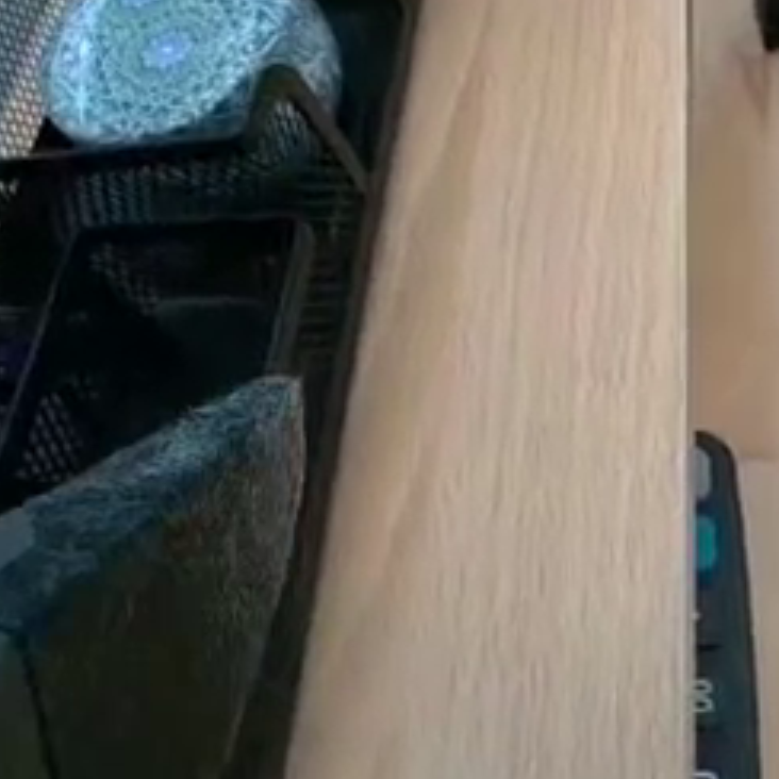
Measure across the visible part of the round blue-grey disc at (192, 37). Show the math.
True span ≈ 6.3 cm
Edges: (46, 68), (320, 10)
Span in the image = sqrt((320 - 46)^2 + (68 - 10)^2) = 280 px
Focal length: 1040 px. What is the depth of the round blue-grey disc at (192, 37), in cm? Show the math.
Depth = focal length * true span / span in the image = 1040 * 6.3 / 280 = 23.4 cm
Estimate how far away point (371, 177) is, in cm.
23.1
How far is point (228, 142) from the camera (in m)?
0.18
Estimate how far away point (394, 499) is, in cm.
19.6
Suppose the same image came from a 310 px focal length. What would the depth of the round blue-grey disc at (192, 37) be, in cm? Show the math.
Depth = focal length * true span / span in the image = 310 * 6.3 / 280 = 7.0 cm
